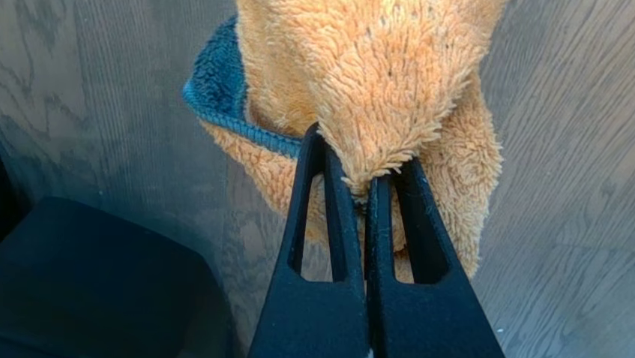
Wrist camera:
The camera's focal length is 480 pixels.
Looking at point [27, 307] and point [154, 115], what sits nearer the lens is point [27, 307].
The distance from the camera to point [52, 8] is 14.2 in.
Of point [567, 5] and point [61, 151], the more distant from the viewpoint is point [61, 151].
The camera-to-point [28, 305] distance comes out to 13.3 in.
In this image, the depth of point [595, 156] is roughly 17.8 in.
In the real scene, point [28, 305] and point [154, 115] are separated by 6.9 in, point to point.
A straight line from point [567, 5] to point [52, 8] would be 15.4 in long.
